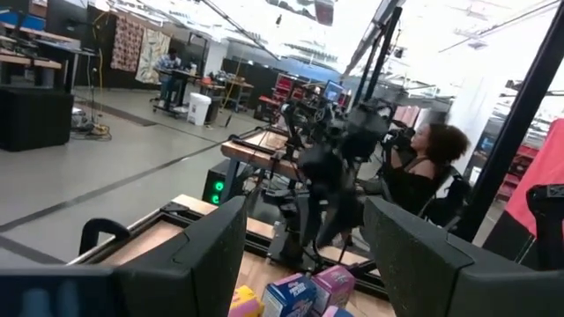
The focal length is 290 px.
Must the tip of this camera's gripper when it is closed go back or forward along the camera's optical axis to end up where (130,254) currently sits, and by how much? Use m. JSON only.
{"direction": "forward", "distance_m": 0.512}

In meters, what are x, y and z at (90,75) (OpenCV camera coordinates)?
(-3.135, -1.385, 4.575)

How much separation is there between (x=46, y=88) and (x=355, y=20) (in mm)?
4754

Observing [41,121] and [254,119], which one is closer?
[41,121]

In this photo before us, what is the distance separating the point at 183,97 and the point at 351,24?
361.9 cm

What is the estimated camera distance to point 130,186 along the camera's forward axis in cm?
282.1

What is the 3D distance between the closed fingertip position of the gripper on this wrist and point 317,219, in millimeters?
337

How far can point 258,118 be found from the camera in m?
5.85

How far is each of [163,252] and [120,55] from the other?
19.080 feet

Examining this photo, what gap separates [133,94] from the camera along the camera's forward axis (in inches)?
253.76

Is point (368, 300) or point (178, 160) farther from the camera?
point (178, 160)

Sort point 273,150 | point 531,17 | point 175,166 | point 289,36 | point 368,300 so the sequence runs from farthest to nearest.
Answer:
point 289,36, point 531,17, point 175,166, point 273,150, point 368,300

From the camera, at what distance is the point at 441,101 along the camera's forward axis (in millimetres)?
5005

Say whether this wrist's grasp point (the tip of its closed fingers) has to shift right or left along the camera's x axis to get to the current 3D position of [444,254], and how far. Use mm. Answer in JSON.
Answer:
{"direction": "right", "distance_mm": 26}

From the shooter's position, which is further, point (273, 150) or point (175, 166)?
point (175, 166)

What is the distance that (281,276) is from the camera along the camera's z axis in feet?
2.29

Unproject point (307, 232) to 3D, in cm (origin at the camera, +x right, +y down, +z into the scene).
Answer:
(3.4, 10.5, 41.4)

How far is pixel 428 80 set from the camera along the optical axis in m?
5.10

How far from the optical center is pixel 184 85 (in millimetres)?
5843

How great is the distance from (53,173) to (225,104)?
3.62 metres

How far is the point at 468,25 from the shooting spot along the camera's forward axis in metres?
4.62

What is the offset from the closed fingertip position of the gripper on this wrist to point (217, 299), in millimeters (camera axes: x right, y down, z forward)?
(-27, 17, -36)

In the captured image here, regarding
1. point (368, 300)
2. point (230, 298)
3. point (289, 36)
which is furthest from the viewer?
point (289, 36)

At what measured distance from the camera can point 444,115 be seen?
196.59 inches

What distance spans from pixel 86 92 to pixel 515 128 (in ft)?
18.70

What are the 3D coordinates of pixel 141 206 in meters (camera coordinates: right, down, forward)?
(-1.278, 0.411, 2.547)

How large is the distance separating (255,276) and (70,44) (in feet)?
13.63
